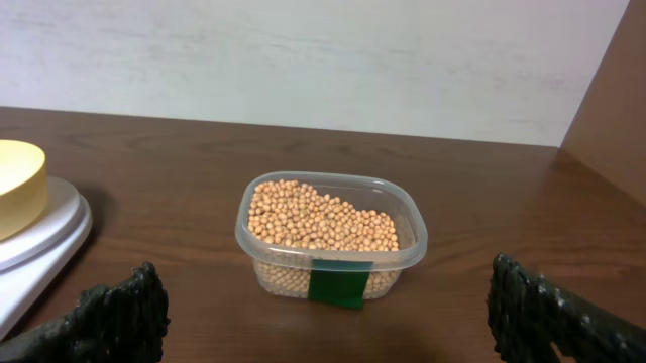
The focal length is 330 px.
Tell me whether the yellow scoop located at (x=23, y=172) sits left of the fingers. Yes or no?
yes
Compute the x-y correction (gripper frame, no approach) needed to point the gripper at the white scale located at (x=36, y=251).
It's 23.5cm left and 9.4cm down.
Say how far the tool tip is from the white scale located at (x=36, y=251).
I'd put it at 29.2cm.
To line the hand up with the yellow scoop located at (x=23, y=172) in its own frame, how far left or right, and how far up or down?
It's 25.5cm left and 3.9cm down.
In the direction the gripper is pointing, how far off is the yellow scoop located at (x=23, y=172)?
Around 18.1cm forward.
